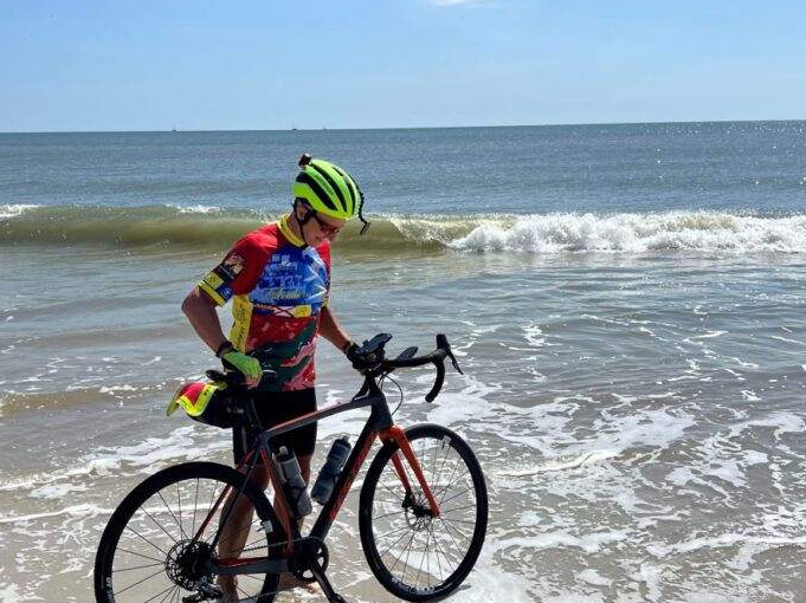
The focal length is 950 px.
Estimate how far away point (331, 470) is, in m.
4.215
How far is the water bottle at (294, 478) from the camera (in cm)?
404.7
